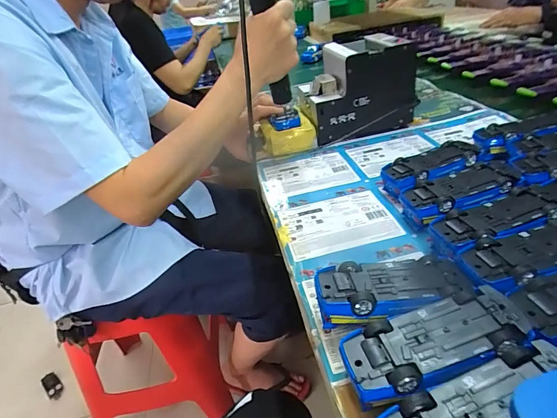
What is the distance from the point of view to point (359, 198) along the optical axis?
0.50 m

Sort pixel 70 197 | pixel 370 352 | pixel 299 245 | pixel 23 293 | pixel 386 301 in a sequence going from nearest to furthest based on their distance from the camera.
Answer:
pixel 370 352 < pixel 386 301 < pixel 299 245 < pixel 70 197 < pixel 23 293

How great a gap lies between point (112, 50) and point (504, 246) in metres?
0.76

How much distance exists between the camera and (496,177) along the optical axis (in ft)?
1.35

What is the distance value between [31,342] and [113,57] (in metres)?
1.04

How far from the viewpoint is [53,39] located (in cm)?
51.4

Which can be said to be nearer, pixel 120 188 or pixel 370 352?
pixel 370 352

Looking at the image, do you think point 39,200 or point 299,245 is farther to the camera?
point 39,200

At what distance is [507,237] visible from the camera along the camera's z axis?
33.5cm

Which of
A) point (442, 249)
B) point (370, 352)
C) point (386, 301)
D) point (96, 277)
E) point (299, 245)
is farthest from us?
point (96, 277)

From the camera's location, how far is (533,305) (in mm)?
276

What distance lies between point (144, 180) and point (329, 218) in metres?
0.26

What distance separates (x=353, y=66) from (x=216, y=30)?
1.07m

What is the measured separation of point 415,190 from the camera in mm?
429

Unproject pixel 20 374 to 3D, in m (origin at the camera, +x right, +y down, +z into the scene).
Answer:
(-0.834, 0.533, 1.167)

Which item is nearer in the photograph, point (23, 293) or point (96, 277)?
point (96, 277)

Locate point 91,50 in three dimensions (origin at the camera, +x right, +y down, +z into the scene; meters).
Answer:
(-0.319, -0.271, 0.617)

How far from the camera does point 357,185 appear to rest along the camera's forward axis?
53.3cm

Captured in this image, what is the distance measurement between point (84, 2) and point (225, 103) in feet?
1.06

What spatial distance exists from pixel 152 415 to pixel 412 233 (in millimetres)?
957

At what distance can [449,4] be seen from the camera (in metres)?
1.84

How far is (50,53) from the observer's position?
0.49 m

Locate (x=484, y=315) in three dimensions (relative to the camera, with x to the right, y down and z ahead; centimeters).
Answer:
(15.1, 7.8, 26.5)
